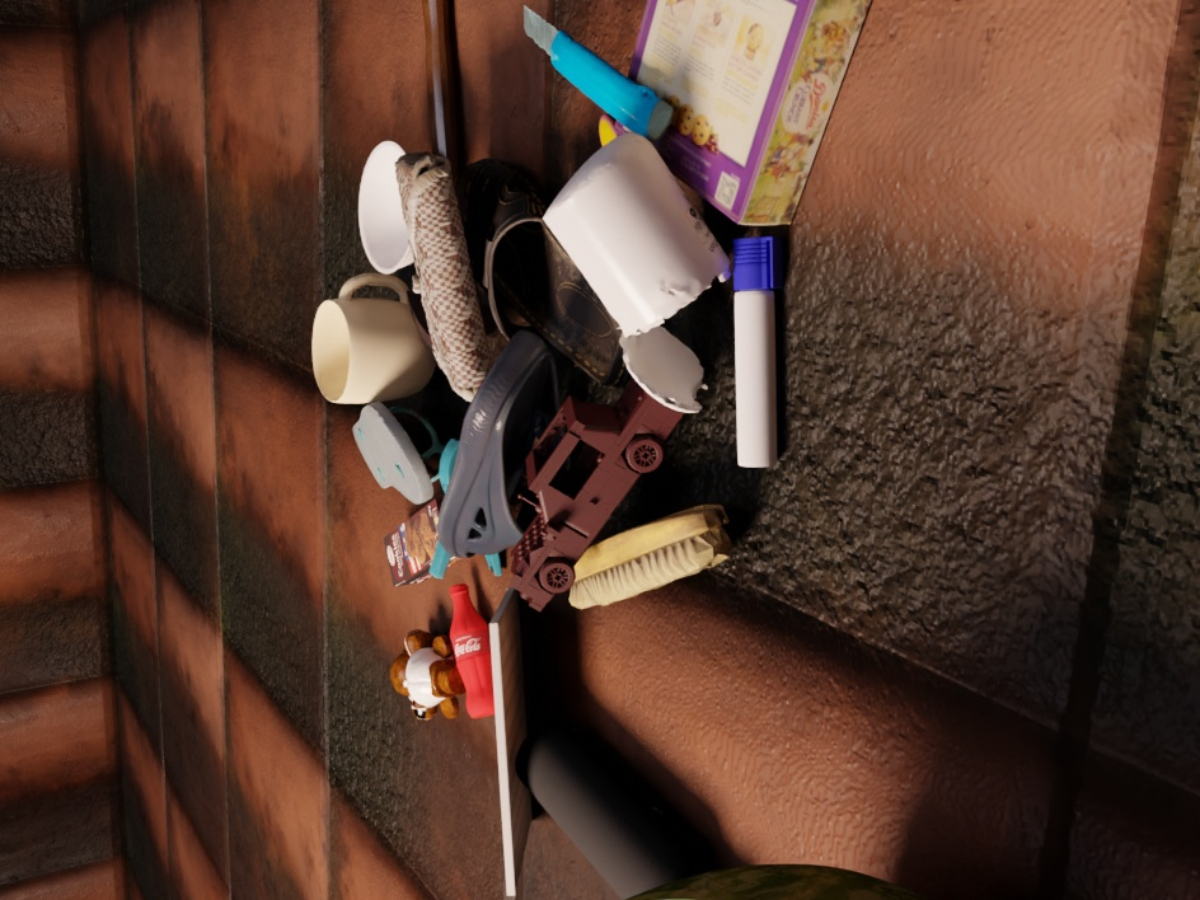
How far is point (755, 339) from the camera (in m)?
0.676
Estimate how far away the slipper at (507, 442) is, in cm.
87.3
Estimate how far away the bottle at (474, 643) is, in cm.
104.8
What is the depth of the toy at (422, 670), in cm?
111.2
